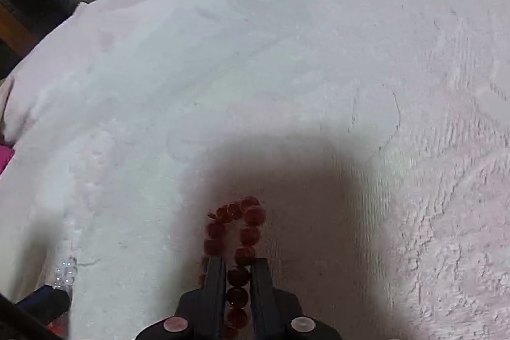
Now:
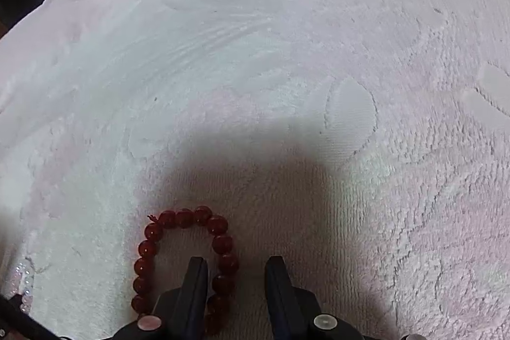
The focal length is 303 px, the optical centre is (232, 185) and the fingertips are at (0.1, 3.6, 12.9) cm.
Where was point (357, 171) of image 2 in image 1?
[382, 165]
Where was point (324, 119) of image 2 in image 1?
[352, 118]
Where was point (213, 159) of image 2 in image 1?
[251, 157]
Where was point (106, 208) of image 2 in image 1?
[151, 205]
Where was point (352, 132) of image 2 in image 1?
[377, 130]
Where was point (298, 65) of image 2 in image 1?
[327, 69]
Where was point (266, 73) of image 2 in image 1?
[298, 77]
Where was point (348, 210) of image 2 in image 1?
[374, 200]
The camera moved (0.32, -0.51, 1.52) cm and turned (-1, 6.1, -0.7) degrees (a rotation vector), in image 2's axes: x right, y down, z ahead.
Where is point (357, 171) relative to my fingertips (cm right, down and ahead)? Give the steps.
Same point in image 1: (382, 165)
Lens distortion: too large to triangulate
Depth ≈ 13.0 cm
Right of the camera ≈ 5.7 cm
Down from the camera ≈ -0.6 cm
From the fingertips = (right, down, depth) - fingertips = (5.7, -0.6, 13.0) - (0.1, 3.6, 12.9) = (5.6, -4.2, 0.1) cm
Between the fingers? no
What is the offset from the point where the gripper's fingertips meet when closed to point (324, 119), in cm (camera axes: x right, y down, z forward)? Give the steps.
Same point in image 1: (352, 118)
Lens distortion: too large to triangulate
Depth ≈ 14.8 cm
Right of the camera ≈ 4.8 cm
Down from the camera ≈ -3.4 cm
From the fingertips = (right, down, depth) - fingertips = (4.8, -3.4, 14.8) - (0.1, 3.6, 12.9) = (4.7, -7.0, 1.9) cm
Between the fingers? no
